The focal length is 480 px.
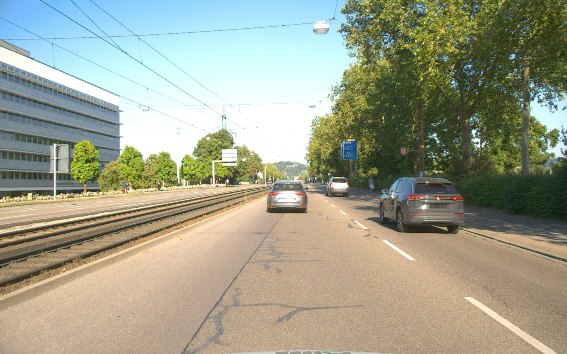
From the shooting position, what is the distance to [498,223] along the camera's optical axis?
17045 millimetres

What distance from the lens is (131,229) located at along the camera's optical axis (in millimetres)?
17222

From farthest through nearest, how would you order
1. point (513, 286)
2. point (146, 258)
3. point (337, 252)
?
point (337, 252) > point (146, 258) > point (513, 286)

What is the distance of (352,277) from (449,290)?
149cm

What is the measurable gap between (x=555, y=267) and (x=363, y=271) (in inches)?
153

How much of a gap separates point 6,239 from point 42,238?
1430 millimetres

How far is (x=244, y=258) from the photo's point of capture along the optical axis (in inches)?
358

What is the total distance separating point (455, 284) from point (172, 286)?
13.5 ft

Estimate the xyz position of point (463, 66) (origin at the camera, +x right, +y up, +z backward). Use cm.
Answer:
(1054, 615, -2862)

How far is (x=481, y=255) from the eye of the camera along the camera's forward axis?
33.2ft

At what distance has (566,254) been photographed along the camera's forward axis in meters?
10.2

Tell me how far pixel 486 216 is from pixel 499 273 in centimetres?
1277

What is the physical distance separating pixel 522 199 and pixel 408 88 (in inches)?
526

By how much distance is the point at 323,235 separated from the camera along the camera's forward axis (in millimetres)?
13124

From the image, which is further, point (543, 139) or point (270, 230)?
point (543, 139)

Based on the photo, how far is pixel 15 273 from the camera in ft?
31.1

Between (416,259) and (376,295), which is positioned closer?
(376,295)

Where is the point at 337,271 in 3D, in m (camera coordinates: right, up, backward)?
(0.83, -1.55, -7.96)

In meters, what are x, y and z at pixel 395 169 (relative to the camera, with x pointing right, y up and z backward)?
(10.72, 0.48, -47.45)

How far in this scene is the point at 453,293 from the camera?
21.7ft

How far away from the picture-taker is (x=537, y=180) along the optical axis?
20.6 meters

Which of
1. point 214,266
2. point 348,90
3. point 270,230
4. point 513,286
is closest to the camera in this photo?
point 513,286

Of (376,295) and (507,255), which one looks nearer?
(376,295)
